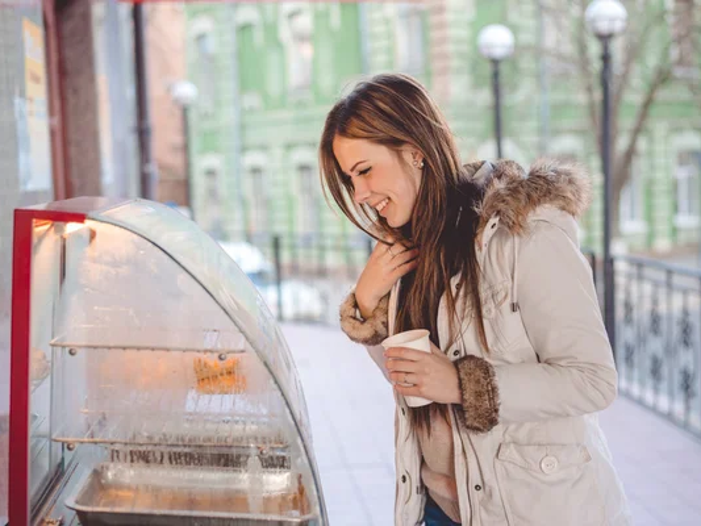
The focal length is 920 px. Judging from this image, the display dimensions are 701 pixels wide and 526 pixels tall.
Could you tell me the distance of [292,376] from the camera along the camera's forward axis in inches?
79.8

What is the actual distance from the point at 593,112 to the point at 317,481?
1778 centimetres

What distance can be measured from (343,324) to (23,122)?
1612mm

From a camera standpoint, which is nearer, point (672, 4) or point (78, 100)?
point (78, 100)

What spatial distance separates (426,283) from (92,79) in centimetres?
420

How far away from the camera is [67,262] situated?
1.97 meters

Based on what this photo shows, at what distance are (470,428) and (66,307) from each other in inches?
35.7

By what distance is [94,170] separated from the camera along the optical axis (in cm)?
576

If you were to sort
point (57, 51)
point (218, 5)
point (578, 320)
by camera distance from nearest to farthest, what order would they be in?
point (578, 320) < point (57, 51) < point (218, 5)

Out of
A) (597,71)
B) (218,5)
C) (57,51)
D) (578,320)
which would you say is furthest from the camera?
(218,5)

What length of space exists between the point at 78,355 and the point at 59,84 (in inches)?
159

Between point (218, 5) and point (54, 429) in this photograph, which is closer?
point (54, 429)

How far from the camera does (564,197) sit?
2.00 meters

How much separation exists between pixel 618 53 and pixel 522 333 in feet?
65.4

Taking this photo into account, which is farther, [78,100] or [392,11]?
[392,11]

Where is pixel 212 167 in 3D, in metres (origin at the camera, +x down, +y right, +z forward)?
(-2.74, -3.97, 26.39)

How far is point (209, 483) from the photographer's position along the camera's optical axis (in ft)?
6.53

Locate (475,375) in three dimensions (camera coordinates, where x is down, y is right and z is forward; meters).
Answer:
(0.24, 0.27, 1.98)

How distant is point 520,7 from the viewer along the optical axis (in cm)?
2103

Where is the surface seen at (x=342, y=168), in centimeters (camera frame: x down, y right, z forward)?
(-23, -2, 222)

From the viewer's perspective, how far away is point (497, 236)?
2.00 meters

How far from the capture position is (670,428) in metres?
6.55

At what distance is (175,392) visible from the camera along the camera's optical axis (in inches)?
77.8
